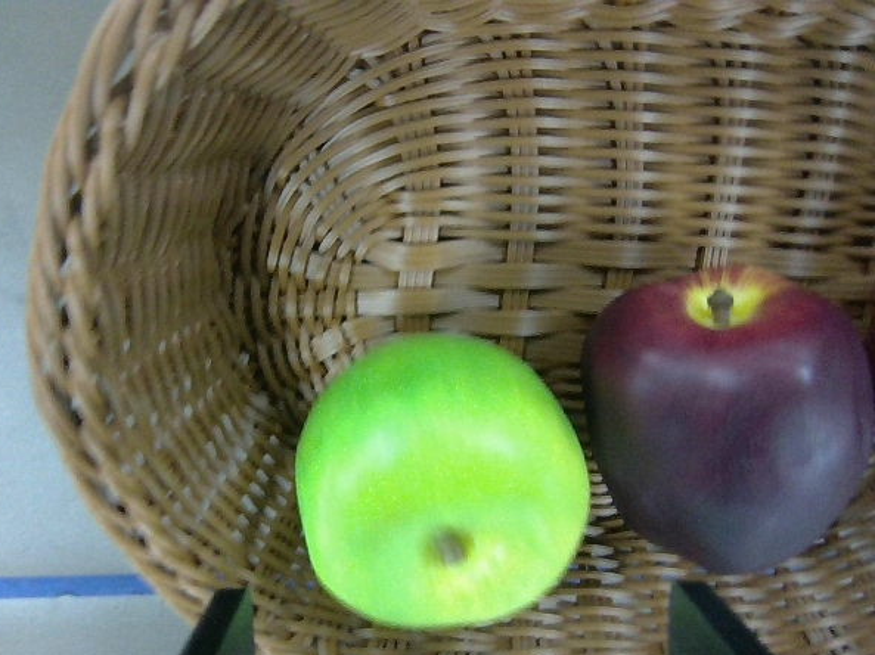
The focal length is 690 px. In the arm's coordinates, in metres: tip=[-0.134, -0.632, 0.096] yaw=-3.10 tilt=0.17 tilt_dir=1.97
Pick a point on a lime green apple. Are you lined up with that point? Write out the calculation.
Lime green apple: at (443, 480)
Going straight down, the gripper lands at: (448, 566)
Offset right in the image ~ -0.002 m
Offset up in the image ~ 0.024 m
Image right, in the arm's axes = (cos(yaw), sin(yaw)) = (cos(-3.10), sin(-3.10)) = (-0.999, -0.042)
Image up, in the arm's axes = (-sin(yaw), cos(yaw)) = (0.042, -0.999)
Move = offset right * image right + offset up * image up = -0.002 * (-0.999, -0.042) + 0.024 * (0.042, -0.999) = (0.003, -0.024) m
Goal = tip + move = (-0.134, -0.632) + (0.003, -0.024) = (-0.131, -0.656) m
Distance to move = sqrt(0.003**2 + (-0.024)**2) = 0.024 m
Lined up (within 0.02 m)? 0.024 >= 0.02, so no
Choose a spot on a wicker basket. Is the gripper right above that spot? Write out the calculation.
Wicker basket: at (292, 183)
Going straight down, the gripper lands at: (448, 566)
Offset right in the image ~ -0.039 m
Offset up in the image ~ 0.094 m
Image right, in the arm's axes = (cos(yaw), sin(yaw)) = (cos(-3.10), sin(-3.10)) = (-0.999, -0.042)
Image up, in the arm's axes = (-sin(yaw), cos(yaw)) = (0.042, -0.999)
Move = offset right * image right + offset up * image up = -0.039 * (-0.999, -0.042) + 0.094 * (0.042, -0.999) = (0.043, -0.092) m
Goal = tip + move = (-0.134, -0.632) + (0.043, -0.092) = (-0.091, -0.724) m
Distance to move = sqrt(0.043**2 + (-0.092)**2) = 0.102 m
Lined up (within 0.02 m)? 0.102 >= 0.02, so no
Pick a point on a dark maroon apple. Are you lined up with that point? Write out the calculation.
Dark maroon apple: at (729, 376)
Going straight down, the gripper lands at: (448, 566)
Offset right in the image ~ 0.073 m
Offset up in the image ~ 0.044 m
Image right, in the arm's axes = (cos(yaw), sin(yaw)) = (cos(-3.10), sin(-3.10)) = (-0.999, -0.042)
Image up, in the arm's axes = (-sin(yaw), cos(yaw)) = (0.042, -0.999)
Move = offset right * image right + offset up * image up = 0.073 * (-0.999, -0.042) + 0.044 * (0.042, -0.999) = (-0.071, -0.047) m
Goal = tip + move = (-0.134, -0.632) + (-0.071, -0.047) = (-0.205, -0.679) m
Distance to move = sqrt((-0.071)**2 + (-0.047)**2) = 0.085 m
Lined up (within 0.02 m)? 0.085 >= 0.02, so no
